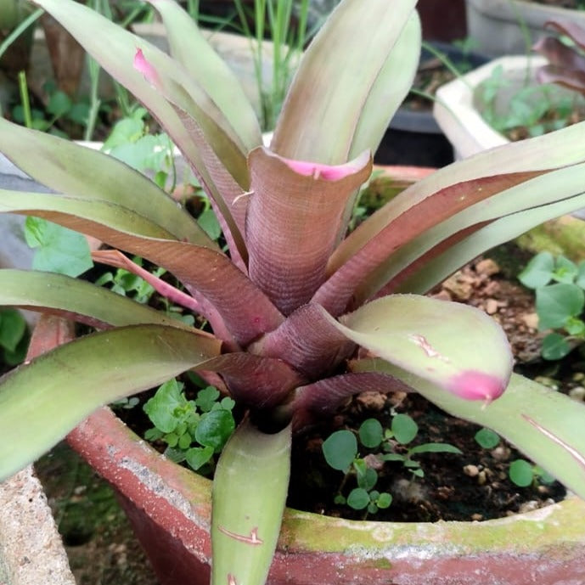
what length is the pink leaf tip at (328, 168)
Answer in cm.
5.0cm

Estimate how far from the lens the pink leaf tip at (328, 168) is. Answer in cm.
68.1cm

